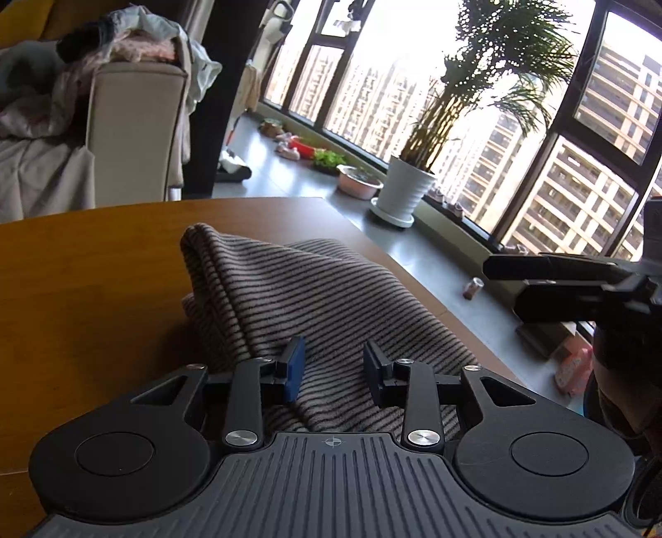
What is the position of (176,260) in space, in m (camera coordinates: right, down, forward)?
(-0.140, -0.013, 0.254)

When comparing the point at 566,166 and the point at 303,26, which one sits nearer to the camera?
the point at 566,166

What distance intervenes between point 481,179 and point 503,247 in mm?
466

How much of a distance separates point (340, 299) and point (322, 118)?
3022 mm

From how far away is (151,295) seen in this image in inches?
8.39

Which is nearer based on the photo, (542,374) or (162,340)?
(162,340)

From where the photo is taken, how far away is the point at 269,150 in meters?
2.438

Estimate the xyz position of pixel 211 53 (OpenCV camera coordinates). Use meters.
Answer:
(-0.466, -0.857, 0.912)

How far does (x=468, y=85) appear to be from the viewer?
1.466 metres

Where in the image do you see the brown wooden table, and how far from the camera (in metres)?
(82,282), 0.190 metres

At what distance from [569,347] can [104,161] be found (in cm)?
207.4

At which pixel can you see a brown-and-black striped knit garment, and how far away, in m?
[314,290], 0.166 m

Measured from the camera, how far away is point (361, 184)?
2.102 metres

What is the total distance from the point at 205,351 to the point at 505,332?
1627 millimetres

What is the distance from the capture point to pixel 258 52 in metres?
3.094

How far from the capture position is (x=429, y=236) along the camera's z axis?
2015mm

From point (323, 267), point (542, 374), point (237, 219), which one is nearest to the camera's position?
point (323, 267)

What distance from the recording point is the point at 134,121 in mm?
549

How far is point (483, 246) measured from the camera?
1.817m
